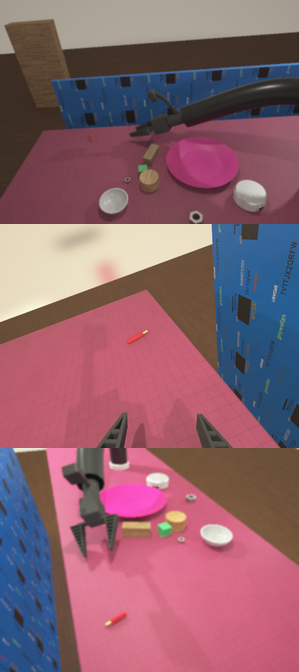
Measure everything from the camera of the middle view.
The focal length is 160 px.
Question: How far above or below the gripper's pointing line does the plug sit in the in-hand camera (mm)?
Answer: The up/down move of the end effector in its own frame that lines it up with the plug is 36 millimeters up.

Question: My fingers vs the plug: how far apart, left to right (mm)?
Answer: The lateral move that lines the hand up with the plug is 37 millimeters to the left.

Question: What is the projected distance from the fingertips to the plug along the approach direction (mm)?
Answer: The axial distance from the jaws to the plug is 162 millimeters.

